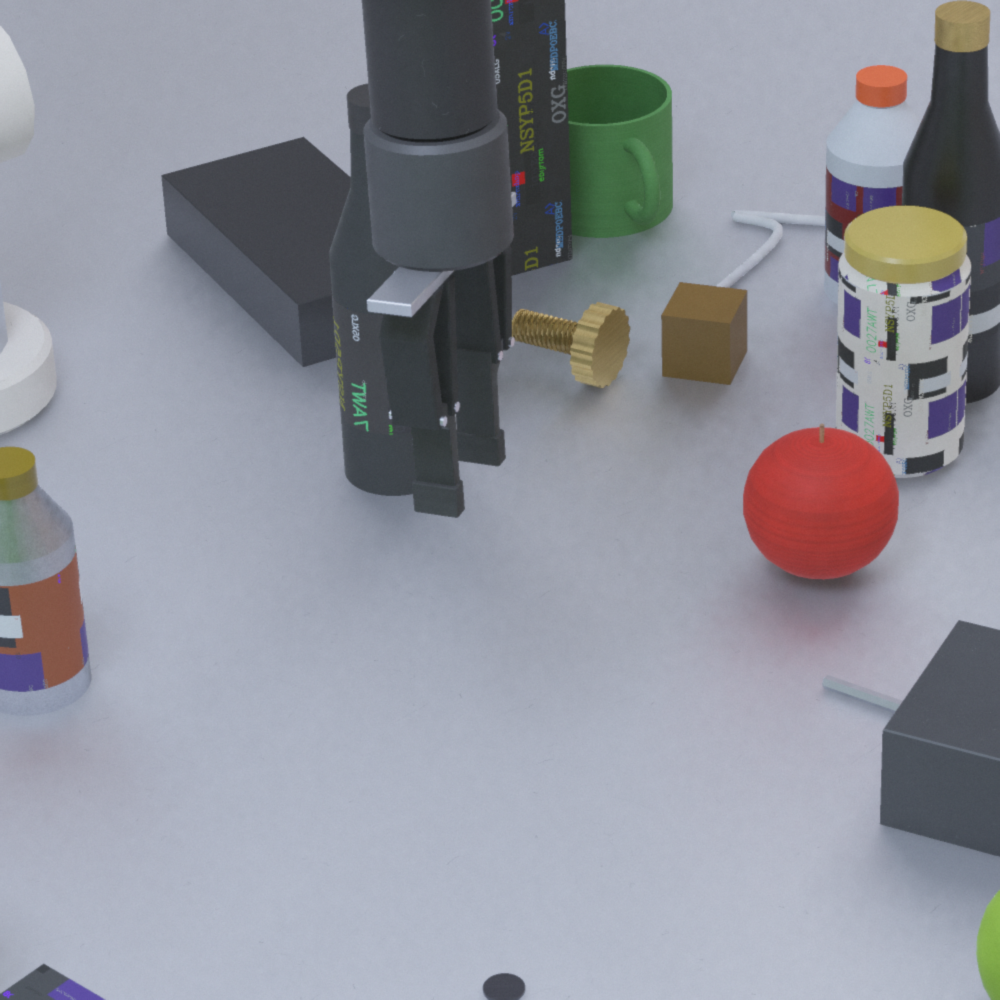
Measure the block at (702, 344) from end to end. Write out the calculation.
True size ~ 5.5 cm
Endpoints: (698, 380), (709, 286)
Apparent size = sqrt((709 - 698)**2 + (380 - 286)**2) = 95 px
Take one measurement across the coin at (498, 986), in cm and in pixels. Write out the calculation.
True size ~ 1.9 cm
Endpoints: (483, 986), (524, 986)
Apparent size = 524 - 483 = 41 px
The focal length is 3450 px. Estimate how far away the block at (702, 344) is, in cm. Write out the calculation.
Distance = focal length * true size / apparent size = 3450 * 5.5 / 95 = 199.7 cm
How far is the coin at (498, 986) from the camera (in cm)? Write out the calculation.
Distance = focal length * true size / apparent size = 3450 * 1.9 / 41 = 159.9 cm
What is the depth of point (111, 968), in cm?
158.0
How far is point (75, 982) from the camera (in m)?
1.510
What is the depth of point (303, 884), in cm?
162.7
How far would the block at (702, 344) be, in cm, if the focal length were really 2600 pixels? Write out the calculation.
Distance = focal length * true size / apparent size = 2600 * 5.5 / 95 = 150.5 cm
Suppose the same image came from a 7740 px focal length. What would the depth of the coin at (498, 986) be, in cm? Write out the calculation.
Distance = focal length * true size / apparent size = 7740 * 1.9 / 41 = 358.7 cm
